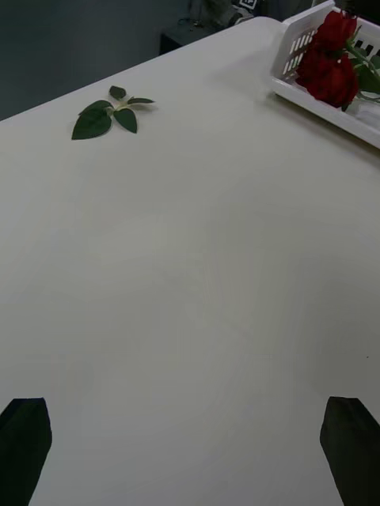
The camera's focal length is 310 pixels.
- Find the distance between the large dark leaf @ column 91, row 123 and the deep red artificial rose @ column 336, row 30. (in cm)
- Approximately 50.4 centimetres.
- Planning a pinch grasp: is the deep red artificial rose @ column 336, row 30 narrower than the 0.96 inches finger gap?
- No.
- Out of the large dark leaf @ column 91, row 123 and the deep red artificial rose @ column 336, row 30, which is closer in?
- The large dark leaf.
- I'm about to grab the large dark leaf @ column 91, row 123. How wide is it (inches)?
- Approximately 2.1 inches.
